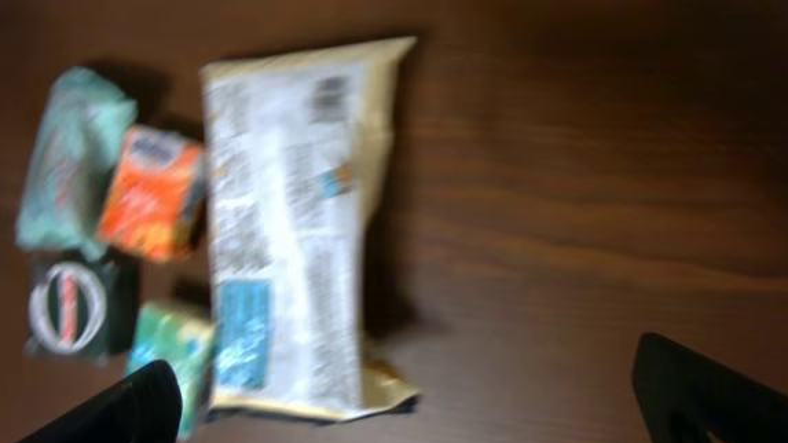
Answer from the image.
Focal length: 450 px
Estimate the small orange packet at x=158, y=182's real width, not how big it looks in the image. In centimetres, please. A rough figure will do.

5 centimetres

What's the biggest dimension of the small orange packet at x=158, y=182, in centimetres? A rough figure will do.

8 centimetres

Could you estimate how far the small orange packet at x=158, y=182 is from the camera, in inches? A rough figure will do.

10 inches

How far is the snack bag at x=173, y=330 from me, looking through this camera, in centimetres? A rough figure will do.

27 centimetres

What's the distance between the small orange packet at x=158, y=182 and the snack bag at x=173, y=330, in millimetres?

89 millimetres

